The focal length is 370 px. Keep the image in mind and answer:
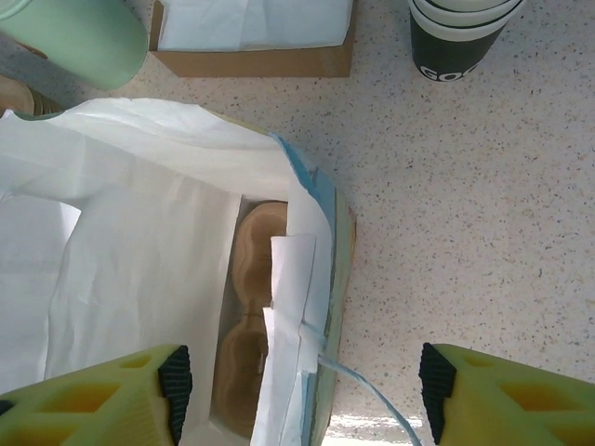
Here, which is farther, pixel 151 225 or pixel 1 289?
pixel 151 225

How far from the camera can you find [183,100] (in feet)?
1.403

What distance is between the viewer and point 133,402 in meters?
0.066

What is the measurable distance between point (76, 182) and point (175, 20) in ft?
0.927

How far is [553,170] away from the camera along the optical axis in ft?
1.089

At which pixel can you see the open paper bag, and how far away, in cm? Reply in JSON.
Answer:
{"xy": [140, 233], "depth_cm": 23.4}

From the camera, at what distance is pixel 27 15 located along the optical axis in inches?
12.88

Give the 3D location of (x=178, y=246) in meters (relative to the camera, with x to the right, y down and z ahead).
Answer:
(-0.091, 0.015, 0.274)

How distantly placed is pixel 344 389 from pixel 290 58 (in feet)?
1.084

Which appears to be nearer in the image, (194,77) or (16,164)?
(16,164)

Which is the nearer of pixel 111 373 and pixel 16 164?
pixel 111 373

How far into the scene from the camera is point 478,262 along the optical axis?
33.9 cm

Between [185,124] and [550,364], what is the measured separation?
358 millimetres

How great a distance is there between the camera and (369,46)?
383 millimetres

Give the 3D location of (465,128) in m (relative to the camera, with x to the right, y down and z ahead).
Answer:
(0.162, -0.096, 0.353)

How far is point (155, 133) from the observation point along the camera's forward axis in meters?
0.161

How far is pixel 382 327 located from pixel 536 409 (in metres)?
0.295

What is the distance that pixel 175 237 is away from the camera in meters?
0.270
